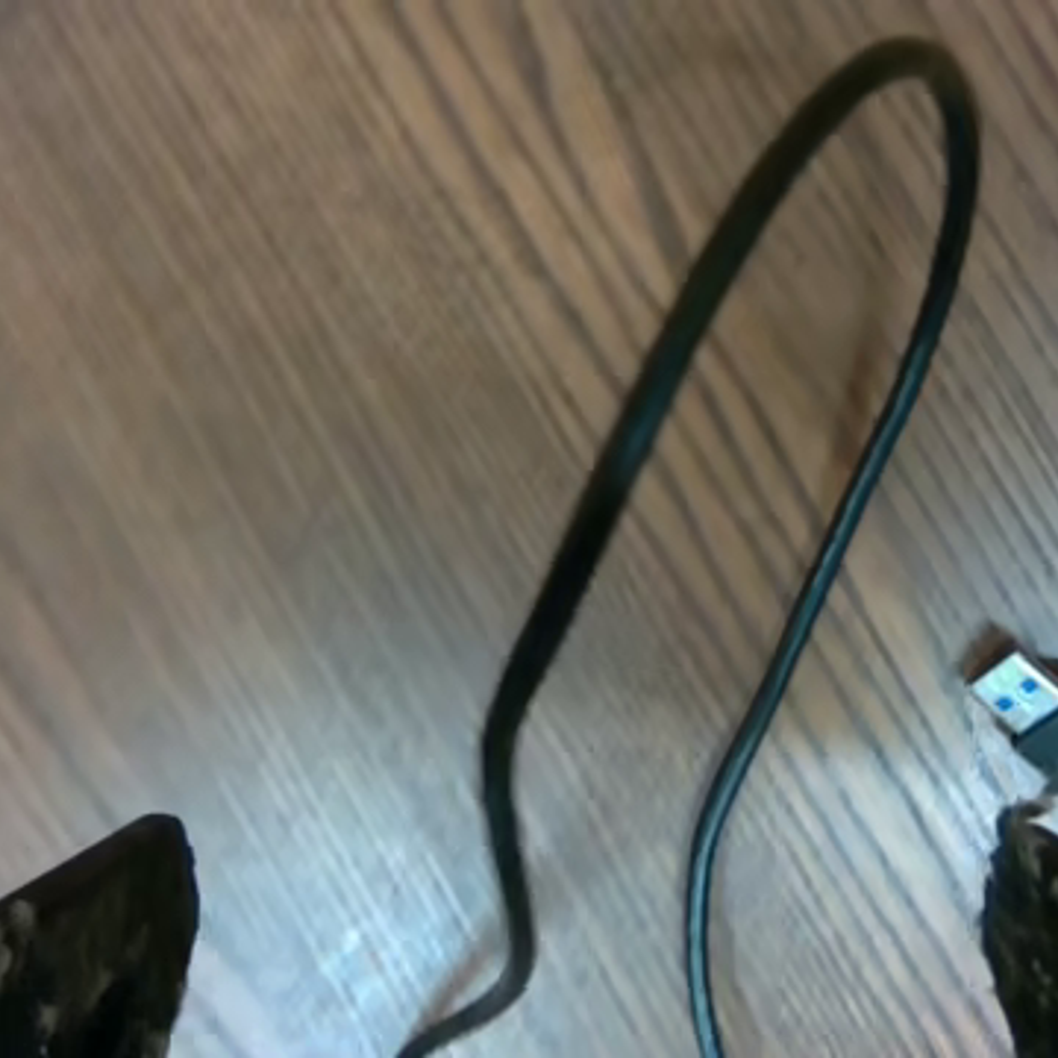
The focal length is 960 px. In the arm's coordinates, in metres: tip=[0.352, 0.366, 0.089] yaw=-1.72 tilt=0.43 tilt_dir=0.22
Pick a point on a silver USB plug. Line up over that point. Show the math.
Silver USB plug: pixel (1021, 697)
Going straight down, the gripper lands at: (670, 675)
Offset right in the image ≈ 0.064 m
Offset up in the image ≈ -0.001 m
Image right, in the arm's axes = (cos(yaw), sin(yaw)) = (cos(-1.72), sin(-1.72)) = (-0.149, -0.989)
Image up, in the arm's axes = (-sin(yaw), cos(yaw)) = (0.989, -0.149)
Move = offset right · image right + offset up · image up = 0.064 · (-0.149, -0.989) + (-0.001) · (0.989, -0.149) = (-0.011, -0.063) m
Target = tip + move = (0.352, 0.366) + (-0.011, -0.063) = (0.341, 0.303) m
Length of the move = √((-0.011)² + (-0.063)²) = 0.064 m
Lined up to begin with (within 0.02 m)? 0.064 ≥ 0.02, so no
